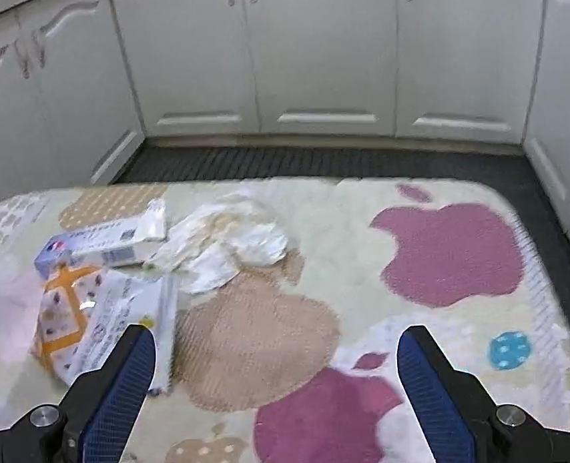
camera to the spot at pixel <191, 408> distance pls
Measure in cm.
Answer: 23.1 cm
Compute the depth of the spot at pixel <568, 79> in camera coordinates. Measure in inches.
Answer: 34.3 in
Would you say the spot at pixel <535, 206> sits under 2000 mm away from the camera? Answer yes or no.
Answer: yes
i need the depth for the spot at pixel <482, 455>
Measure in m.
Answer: 0.065 m
